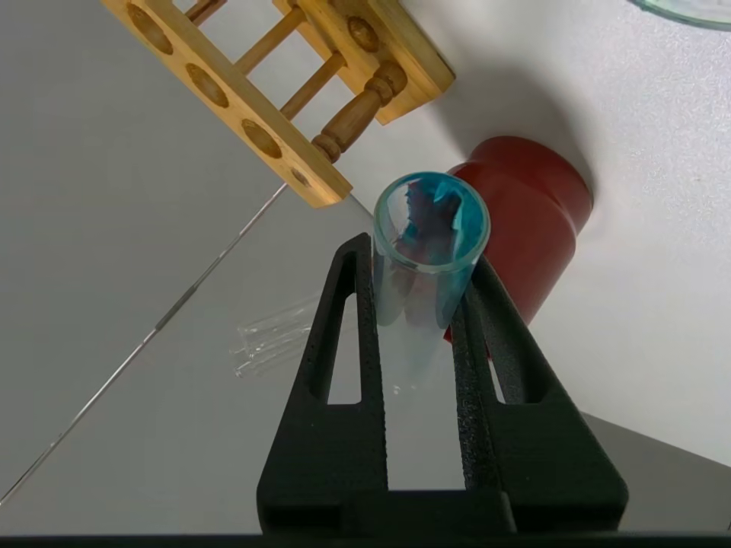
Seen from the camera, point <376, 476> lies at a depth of 2.8 in.
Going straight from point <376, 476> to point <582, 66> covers 7.0 in.
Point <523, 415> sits 3.1 in from the camera.
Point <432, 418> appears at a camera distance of 20.1 in.
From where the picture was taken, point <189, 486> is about 16.4 in away.
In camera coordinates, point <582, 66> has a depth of 7.3 in.
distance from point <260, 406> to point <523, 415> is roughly 15.2 in
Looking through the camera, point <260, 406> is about 17.1 in away.
